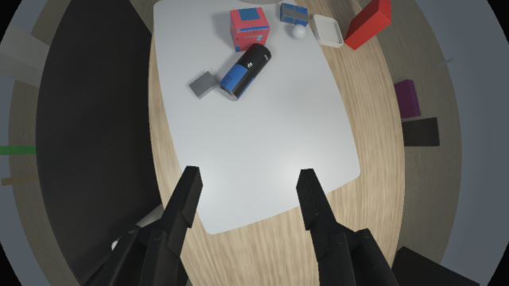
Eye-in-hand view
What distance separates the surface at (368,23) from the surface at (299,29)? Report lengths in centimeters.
about 19.0 centimeters

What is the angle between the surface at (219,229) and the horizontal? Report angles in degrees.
about 1°

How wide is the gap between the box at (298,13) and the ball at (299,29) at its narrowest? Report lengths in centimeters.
about 2.3 centimeters

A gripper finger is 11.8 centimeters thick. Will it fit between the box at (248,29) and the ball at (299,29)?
no

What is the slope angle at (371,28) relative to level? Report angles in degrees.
about 90°

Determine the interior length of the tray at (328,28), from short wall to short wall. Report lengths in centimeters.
about 9.8 centimeters

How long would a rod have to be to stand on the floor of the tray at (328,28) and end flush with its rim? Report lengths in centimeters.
about 1.5 centimeters

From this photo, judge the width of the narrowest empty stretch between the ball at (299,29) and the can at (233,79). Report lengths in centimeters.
about 9.8 centimeters

